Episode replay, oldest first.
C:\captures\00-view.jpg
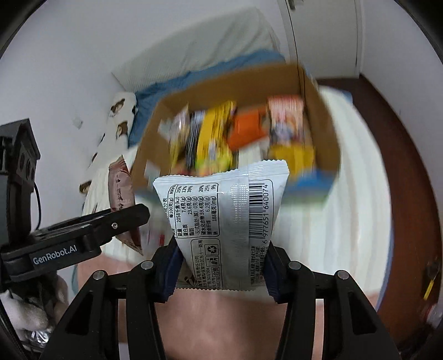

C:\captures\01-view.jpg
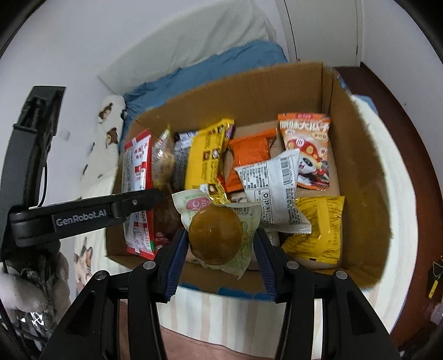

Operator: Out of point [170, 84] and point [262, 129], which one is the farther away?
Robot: Point [170, 84].
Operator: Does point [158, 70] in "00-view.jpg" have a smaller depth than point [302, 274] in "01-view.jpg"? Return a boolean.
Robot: False
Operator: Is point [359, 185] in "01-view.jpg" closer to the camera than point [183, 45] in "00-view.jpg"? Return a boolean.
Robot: True
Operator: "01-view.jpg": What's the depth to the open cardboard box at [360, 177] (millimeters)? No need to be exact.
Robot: Around 137 millimetres.
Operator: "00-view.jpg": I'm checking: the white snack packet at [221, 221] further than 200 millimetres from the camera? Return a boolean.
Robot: False
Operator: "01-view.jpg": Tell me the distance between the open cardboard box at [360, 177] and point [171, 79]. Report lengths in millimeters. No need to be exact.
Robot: Around 1538 millimetres.
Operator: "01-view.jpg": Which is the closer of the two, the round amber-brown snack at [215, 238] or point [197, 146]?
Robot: The round amber-brown snack at [215, 238].
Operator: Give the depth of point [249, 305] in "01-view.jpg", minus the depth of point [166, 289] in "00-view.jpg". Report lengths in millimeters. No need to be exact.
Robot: 134 millimetres.
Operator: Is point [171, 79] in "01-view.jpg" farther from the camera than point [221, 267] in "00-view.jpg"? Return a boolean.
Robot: True
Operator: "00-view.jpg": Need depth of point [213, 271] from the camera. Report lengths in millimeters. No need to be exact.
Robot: Around 103 millimetres.
